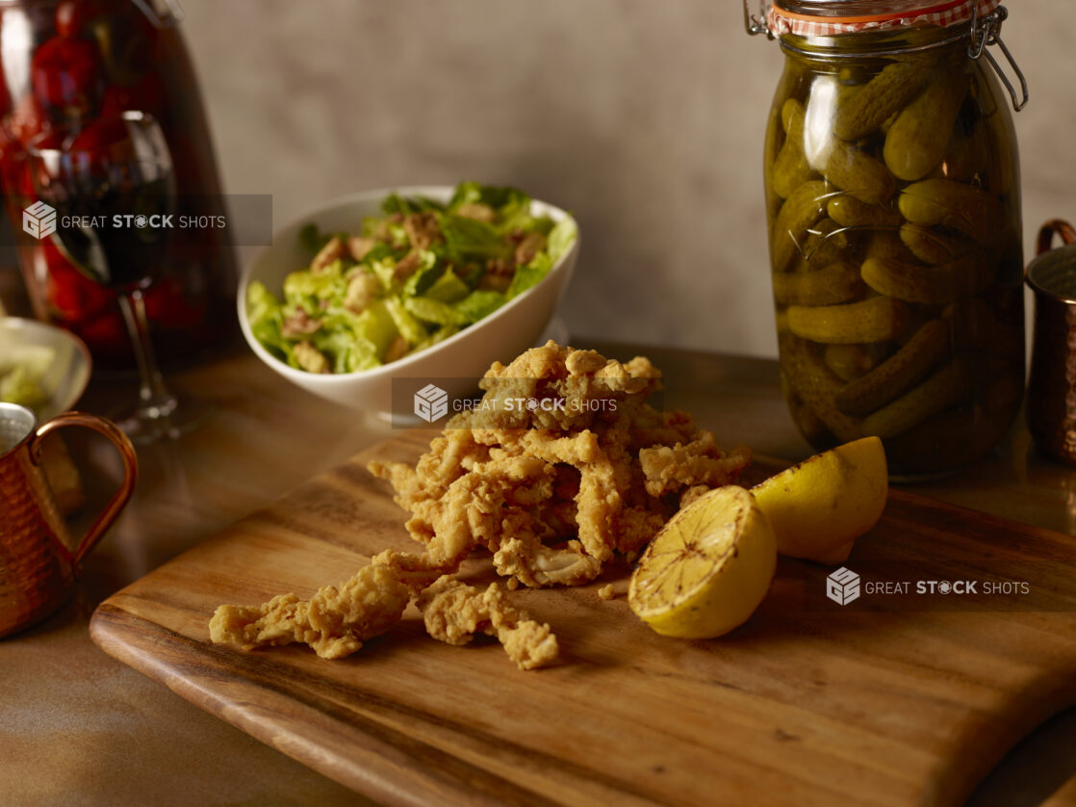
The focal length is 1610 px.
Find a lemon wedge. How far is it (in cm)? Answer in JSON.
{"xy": [705, 567], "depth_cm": 66.7}
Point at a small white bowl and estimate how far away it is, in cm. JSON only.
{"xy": [435, 359], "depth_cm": 87.0}
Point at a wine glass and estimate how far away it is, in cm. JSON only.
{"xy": [117, 237], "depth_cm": 88.4}
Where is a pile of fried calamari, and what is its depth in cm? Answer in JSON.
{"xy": [511, 505], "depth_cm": 75.0}
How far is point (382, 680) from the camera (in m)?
0.692
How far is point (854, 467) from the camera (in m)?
0.717
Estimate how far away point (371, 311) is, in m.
0.918
